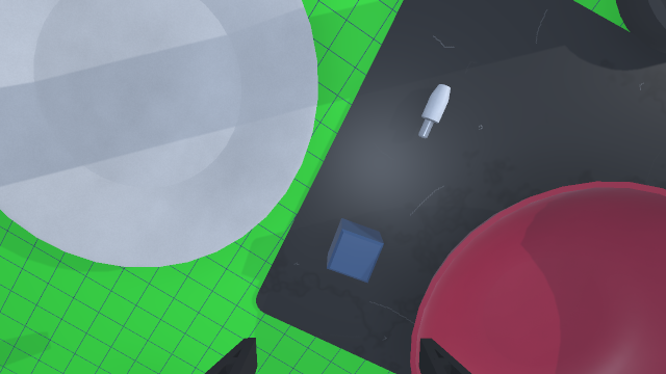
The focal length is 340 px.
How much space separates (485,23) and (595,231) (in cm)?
14.0

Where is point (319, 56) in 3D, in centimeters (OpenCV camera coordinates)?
(-0.8, -7.7, 20.0)

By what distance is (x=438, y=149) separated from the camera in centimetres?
20.7

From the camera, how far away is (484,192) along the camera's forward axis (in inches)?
8.32

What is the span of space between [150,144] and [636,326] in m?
0.326

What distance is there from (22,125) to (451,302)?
28.1 cm

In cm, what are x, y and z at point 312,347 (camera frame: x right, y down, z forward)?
(-1.4, 11.1, 23.4)

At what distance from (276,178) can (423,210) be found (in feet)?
0.306

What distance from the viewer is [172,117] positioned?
0.204 metres

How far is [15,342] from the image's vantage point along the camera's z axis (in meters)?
0.237

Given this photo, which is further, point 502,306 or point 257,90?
point 502,306

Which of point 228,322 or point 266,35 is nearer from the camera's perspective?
point 266,35

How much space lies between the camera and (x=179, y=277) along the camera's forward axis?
0.743 ft

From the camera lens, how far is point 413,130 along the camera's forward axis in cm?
20.5

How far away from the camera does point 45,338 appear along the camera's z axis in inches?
9.30

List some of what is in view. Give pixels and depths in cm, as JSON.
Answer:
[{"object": "plate", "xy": [151, 122], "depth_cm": 20.4}, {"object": "block", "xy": [354, 250], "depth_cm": 19.3}, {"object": "plug", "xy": [434, 108], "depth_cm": 19.3}, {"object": "bowl", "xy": [556, 286], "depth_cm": 21.7}]

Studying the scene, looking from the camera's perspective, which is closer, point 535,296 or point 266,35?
point 266,35

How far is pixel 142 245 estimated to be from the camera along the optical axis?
0.675 ft
